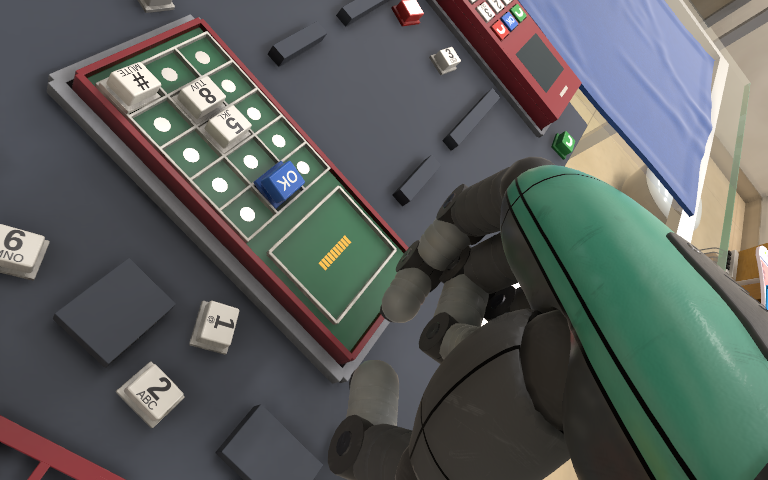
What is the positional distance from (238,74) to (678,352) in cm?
20.1

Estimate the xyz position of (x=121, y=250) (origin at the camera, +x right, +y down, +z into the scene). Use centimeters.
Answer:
(-9.1, 0.4, 18.4)

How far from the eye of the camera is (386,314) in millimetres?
186

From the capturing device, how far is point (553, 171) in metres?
0.13

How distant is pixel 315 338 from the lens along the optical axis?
0.21 meters

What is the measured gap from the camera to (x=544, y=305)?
0.10 meters

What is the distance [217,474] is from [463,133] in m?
0.22

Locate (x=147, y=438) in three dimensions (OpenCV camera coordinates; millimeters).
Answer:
(-75, 63, 168)

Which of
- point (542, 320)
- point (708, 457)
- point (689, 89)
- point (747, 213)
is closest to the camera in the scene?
point (708, 457)

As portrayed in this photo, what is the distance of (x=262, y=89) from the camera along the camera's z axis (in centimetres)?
22.7

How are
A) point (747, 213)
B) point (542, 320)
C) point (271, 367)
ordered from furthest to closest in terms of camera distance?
point (747, 213) > point (271, 367) > point (542, 320)

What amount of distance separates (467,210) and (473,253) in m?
0.02

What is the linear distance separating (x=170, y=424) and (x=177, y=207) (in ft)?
0.25

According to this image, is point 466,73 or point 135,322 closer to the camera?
point 135,322

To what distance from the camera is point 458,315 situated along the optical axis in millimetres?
169

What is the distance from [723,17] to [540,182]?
3.19 m

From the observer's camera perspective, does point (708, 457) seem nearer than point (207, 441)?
Yes

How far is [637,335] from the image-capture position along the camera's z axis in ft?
0.27

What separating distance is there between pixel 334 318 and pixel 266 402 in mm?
39

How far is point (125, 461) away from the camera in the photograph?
16.3 cm

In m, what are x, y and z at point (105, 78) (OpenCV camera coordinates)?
(-0.099, -0.057, 0.189)

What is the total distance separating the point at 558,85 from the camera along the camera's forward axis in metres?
0.37

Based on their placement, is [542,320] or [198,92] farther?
[198,92]
